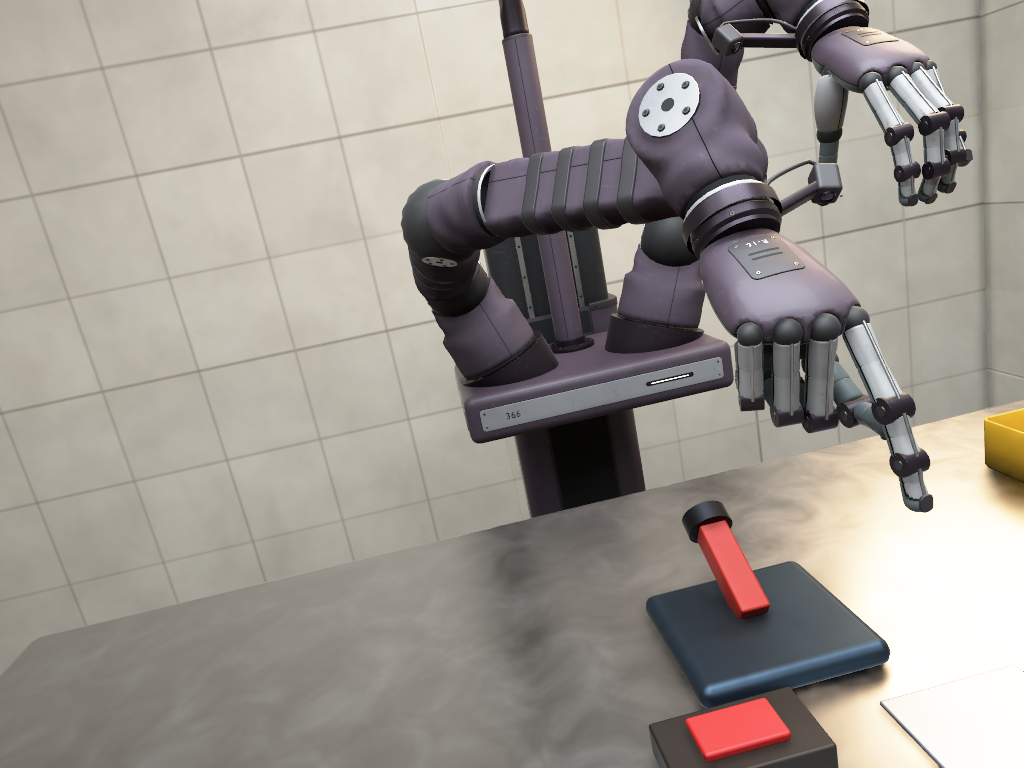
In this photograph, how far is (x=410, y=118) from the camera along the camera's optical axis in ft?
6.841

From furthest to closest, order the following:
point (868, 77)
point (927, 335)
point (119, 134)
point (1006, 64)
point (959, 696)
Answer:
point (927, 335) → point (1006, 64) → point (119, 134) → point (868, 77) → point (959, 696)

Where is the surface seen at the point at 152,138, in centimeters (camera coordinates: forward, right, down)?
(200.4, -104.6, -71.5)

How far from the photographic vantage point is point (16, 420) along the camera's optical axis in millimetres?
2129

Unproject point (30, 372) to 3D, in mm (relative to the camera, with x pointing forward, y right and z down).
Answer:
(2103, -1471, -35)

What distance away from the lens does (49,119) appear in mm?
1958

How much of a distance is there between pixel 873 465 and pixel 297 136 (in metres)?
1.871

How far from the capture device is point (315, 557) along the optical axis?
2360 millimetres

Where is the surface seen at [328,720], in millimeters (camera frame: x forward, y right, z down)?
(500, -133, 244)

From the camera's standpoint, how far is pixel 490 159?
2.143m

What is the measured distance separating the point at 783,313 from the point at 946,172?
0.287 metres

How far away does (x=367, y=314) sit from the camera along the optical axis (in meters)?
2.199

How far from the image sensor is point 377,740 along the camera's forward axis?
1.544 feet

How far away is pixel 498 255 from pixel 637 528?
774mm

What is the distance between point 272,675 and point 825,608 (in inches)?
17.07

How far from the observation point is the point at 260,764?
47.0 cm

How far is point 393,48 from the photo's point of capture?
2.035m

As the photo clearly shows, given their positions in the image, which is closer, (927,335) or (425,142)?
(425,142)

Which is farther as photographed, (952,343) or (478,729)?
(952,343)

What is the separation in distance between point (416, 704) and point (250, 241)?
6.184ft

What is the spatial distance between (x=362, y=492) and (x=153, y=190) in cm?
113.0

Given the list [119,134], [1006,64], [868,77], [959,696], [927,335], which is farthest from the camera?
[927,335]

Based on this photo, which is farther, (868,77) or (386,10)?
(386,10)
